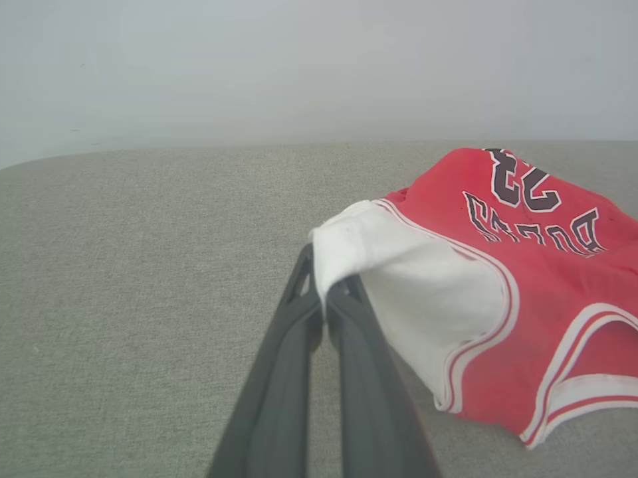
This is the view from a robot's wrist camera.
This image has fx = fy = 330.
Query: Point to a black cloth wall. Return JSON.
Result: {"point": null}
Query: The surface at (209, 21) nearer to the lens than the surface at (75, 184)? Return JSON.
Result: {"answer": false}
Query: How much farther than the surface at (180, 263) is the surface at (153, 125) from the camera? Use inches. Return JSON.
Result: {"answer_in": 11.3}
